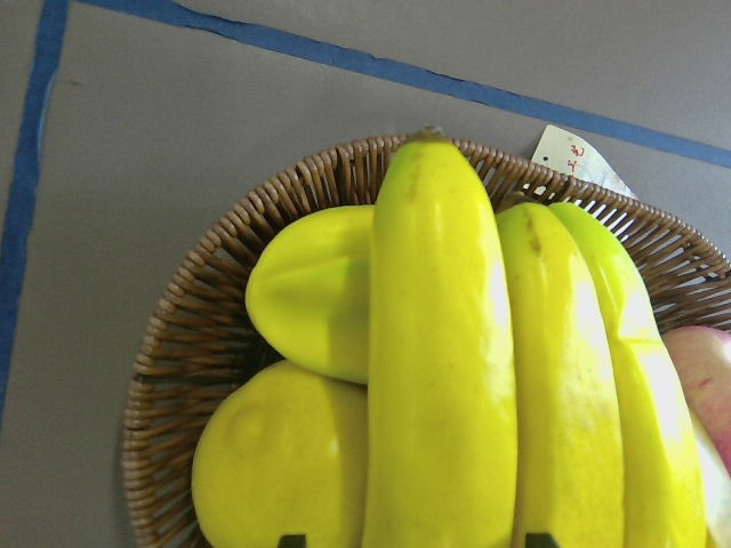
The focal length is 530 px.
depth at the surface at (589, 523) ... 0.15m
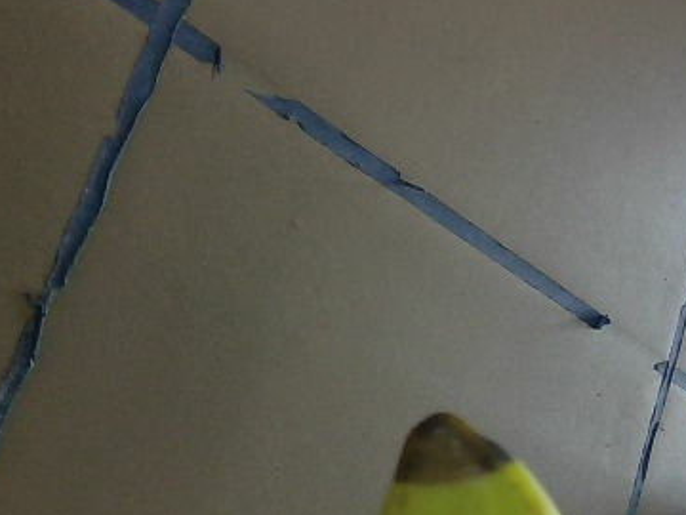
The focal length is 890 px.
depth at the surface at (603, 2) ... 0.50m
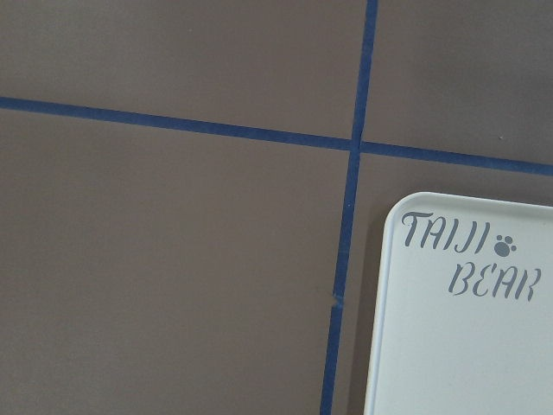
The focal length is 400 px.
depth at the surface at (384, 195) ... 0.35m
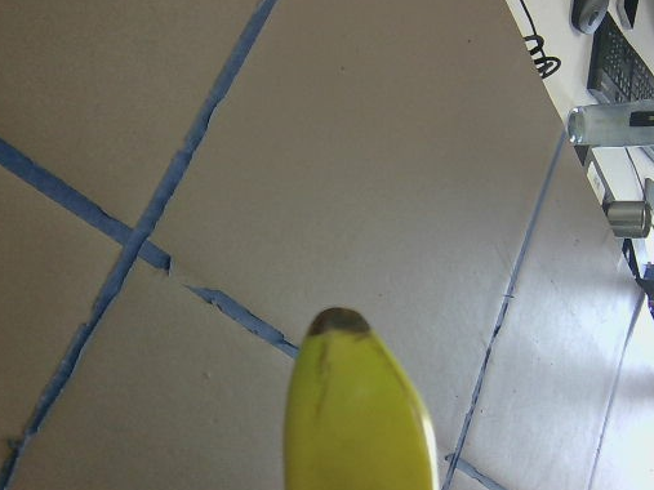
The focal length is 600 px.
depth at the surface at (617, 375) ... 0.92m
